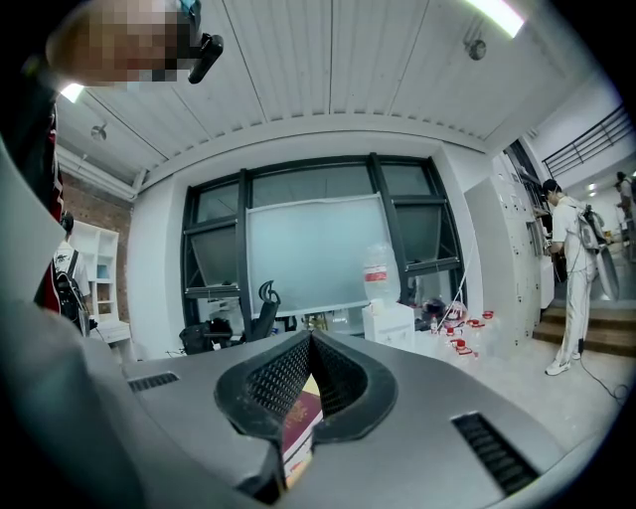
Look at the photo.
Along the camera's viewing axis, the surface at x=285, y=242 is 1.64 metres out.
The surface at x=234, y=154 has a depth from the camera of 1.42 metres.
The surface at x=452, y=225 is at a depth of 1.50 metres.
